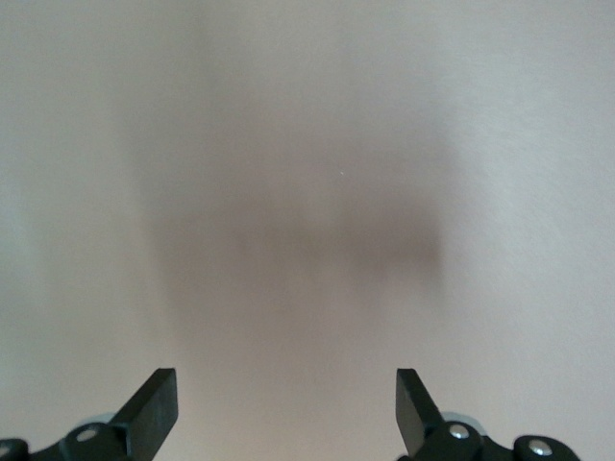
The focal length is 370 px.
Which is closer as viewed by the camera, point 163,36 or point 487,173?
point 487,173

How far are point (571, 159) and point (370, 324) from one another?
0.146 meters

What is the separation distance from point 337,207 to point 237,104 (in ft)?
0.308

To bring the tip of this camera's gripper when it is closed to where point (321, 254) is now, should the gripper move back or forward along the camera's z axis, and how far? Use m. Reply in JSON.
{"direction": "forward", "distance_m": 0.080}

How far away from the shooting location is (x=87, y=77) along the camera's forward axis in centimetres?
27.3

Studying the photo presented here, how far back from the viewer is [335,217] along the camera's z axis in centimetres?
23.6

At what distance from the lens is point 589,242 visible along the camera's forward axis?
7.72 inches

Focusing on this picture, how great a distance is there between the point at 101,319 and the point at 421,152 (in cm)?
29.1

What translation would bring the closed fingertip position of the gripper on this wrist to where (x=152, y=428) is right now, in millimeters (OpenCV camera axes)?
(-45, 5, -36)

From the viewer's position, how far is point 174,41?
0.808 ft

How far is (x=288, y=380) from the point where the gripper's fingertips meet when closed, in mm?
117

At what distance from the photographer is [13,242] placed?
33.4 cm

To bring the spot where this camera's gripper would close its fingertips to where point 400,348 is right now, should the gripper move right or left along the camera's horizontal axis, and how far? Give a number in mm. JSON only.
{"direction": "right", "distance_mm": 68}

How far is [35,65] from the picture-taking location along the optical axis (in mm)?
286

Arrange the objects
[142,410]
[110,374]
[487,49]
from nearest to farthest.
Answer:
[142,410] → [487,49] → [110,374]

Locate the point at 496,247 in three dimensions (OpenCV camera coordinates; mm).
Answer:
(106, 7, 211)

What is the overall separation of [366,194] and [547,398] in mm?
161

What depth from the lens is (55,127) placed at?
0.959ft

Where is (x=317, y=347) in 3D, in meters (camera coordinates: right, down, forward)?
(0.005, 0.078, 0.259)

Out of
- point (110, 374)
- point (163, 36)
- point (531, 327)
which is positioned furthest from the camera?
point (110, 374)

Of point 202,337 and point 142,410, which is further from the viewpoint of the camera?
point 202,337

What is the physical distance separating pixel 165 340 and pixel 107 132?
0.553ft

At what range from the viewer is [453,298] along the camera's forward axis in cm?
22.4

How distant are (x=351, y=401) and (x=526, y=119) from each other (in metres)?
0.207

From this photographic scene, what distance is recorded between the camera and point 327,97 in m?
0.223

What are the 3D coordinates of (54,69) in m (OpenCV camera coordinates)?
(-0.195, -0.126, 0.281)

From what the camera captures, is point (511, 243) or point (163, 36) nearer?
point (511, 243)
